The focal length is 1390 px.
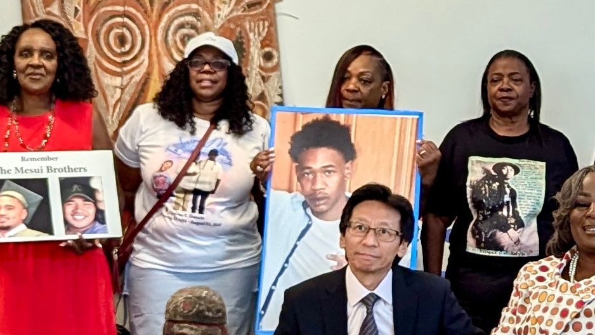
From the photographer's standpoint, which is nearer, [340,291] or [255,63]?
[340,291]

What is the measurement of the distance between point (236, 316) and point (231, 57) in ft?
2.90

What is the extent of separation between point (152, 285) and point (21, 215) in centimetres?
57

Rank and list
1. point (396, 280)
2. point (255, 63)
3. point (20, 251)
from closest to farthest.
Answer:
point (396, 280)
point (20, 251)
point (255, 63)

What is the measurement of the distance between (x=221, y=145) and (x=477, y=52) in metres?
1.28

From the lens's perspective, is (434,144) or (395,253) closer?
(395,253)

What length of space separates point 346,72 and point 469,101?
2.91 feet

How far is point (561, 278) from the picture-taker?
3.58 meters

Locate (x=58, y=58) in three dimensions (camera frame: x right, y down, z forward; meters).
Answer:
(-0.78, -0.36, 4.60)

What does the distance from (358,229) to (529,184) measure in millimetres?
1034

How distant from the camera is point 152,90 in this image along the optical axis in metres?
5.67

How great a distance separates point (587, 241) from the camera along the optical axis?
11.6 ft

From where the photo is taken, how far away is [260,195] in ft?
15.7

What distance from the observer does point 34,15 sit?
5723mm

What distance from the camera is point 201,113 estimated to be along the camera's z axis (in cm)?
476

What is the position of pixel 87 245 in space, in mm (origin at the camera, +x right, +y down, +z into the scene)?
(-652, 245, 4379)

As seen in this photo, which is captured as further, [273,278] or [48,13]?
[48,13]

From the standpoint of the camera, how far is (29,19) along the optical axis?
5.76 metres

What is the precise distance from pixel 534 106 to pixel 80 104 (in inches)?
59.6

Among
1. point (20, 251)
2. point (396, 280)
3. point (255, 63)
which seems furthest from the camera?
point (255, 63)

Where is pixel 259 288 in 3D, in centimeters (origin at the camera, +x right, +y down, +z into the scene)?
(-12, 39, 451)

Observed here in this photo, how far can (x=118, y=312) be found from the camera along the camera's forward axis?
563cm

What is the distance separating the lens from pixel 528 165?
4.44 metres
